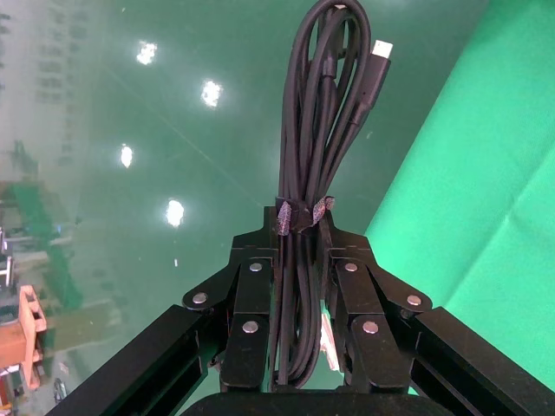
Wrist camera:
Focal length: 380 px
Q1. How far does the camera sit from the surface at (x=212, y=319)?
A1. The depth of the surface at (x=212, y=319) is 10 cm.

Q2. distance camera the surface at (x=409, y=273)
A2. From the look of it, the surface at (x=409, y=273) is 38 cm from the camera.

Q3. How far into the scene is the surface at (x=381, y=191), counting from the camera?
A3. The camera is separated from the surface at (x=381, y=191) by 40 cm.

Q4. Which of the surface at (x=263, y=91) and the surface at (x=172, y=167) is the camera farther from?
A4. From the camera's viewpoint, the farther of the surface at (x=263, y=91) and the surface at (x=172, y=167) is the surface at (x=172, y=167).

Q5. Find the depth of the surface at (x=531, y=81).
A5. From where the picture was taken, the surface at (x=531, y=81) is about 30 cm away.

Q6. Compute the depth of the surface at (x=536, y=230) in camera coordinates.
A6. The camera sees the surface at (x=536, y=230) at a depth of 30 cm.

